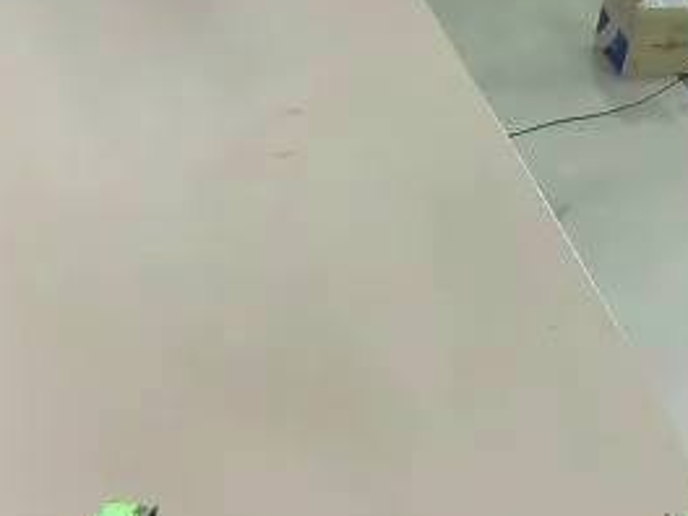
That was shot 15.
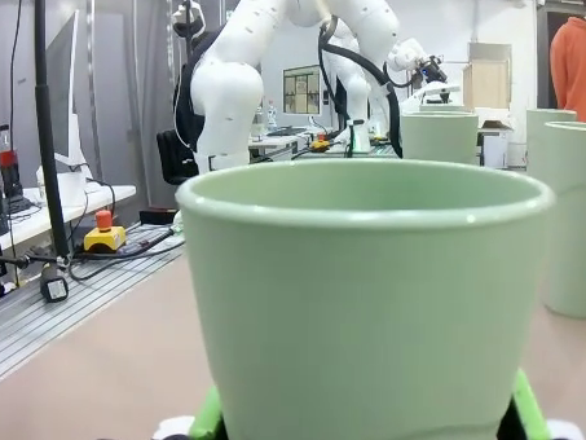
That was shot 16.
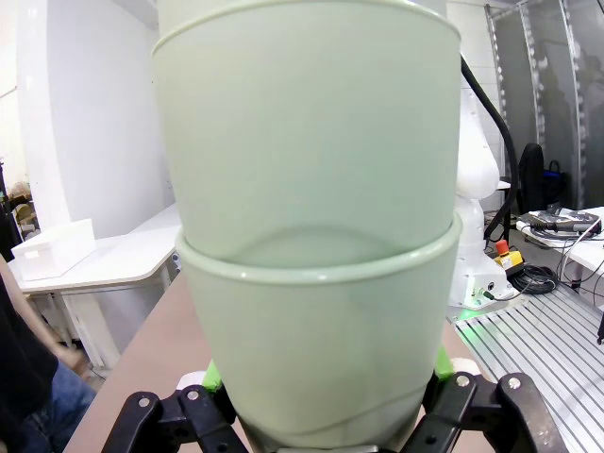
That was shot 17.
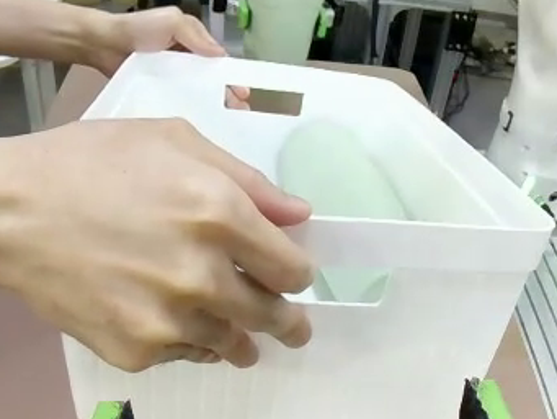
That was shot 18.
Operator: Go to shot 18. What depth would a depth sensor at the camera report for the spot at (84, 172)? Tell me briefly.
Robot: Depth: 20.0 centimeters.
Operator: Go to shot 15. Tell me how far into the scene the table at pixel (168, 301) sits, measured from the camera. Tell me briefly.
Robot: Depth: 66.2 centimeters.
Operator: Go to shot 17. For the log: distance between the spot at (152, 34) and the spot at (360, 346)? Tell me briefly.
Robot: Estimated: 402.2 centimeters.
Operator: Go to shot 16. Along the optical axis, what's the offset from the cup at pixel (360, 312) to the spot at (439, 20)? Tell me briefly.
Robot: 534.8 centimeters behind.
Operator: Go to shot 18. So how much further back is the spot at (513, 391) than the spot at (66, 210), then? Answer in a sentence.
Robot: It's 35.6 centimeters farther away.
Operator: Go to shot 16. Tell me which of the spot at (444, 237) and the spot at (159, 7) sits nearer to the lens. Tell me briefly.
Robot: Looks like the spot at (444, 237).
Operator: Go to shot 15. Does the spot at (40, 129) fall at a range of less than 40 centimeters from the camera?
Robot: No
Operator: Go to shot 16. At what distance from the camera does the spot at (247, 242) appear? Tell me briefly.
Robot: Close to 6.6 centimeters.
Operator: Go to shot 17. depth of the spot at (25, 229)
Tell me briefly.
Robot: Estimated at 212.3 centimeters.
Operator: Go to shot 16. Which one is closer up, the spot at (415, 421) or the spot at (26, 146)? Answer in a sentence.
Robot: The nearer one is the spot at (415, 421).
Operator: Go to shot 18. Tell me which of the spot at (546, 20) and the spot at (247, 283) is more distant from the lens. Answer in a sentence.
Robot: The spot at (546, 20) is the more distant one.
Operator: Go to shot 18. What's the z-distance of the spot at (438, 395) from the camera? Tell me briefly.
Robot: Roughly 32.4 centimeters from the viewpoint.
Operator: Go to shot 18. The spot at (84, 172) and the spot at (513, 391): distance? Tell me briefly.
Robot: Best guess: 50.7 centimeters.
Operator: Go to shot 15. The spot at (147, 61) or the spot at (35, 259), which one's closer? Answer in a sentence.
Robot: That's the spot at (35, 259).
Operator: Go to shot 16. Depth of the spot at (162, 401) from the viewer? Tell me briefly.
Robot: 28.8 centimeters from the camera.
